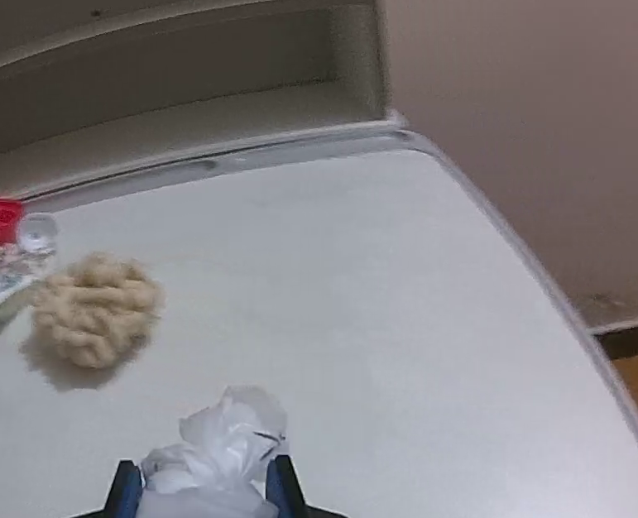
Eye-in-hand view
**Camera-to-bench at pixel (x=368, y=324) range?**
25 centimeters

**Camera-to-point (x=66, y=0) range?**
45 centimeters

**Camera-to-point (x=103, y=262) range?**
24 centimeters

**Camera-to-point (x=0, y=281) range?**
26 centimeters

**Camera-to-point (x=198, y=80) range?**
55 centimeters

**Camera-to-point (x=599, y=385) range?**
21 centimeters

